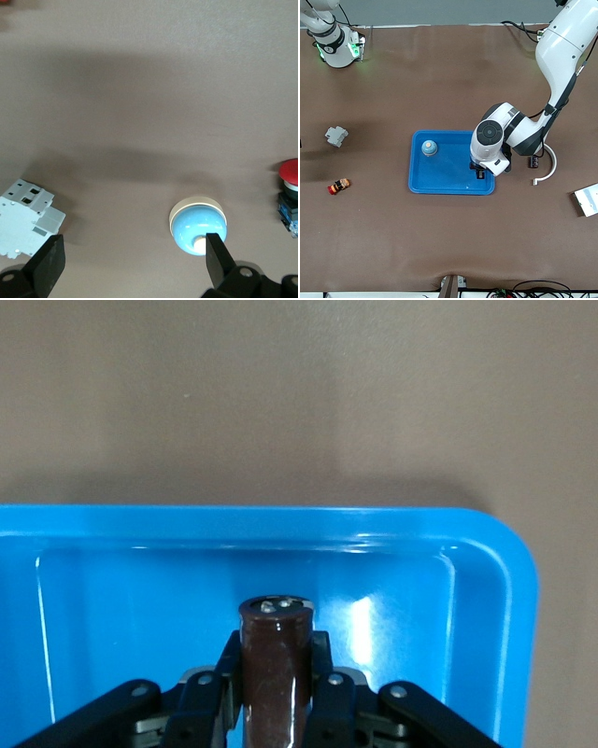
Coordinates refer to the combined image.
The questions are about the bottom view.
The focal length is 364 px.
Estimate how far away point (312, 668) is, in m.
0.131
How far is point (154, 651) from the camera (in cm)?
19.0
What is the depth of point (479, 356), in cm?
16.6
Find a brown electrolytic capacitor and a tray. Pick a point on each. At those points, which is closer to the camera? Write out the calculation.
Brown electrolytic capacitor: pixel (274, 659), depth: about 12.6 cm
Tray: pixel (486, 581), depth: about 15.9 cm
Depths: 12.6 < 15.9
Closer: brown electrolytic capacitor
